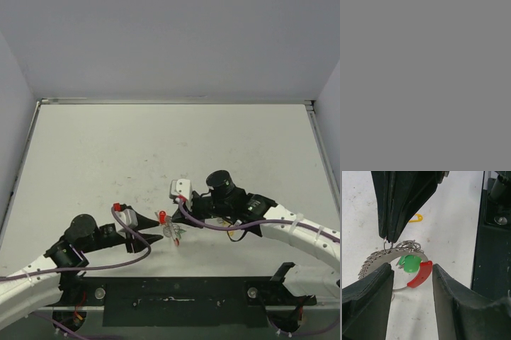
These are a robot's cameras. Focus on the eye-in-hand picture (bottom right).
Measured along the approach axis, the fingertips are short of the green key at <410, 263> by 3 cm.
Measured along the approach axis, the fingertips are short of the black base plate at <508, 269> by 10 cm.
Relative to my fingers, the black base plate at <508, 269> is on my right.
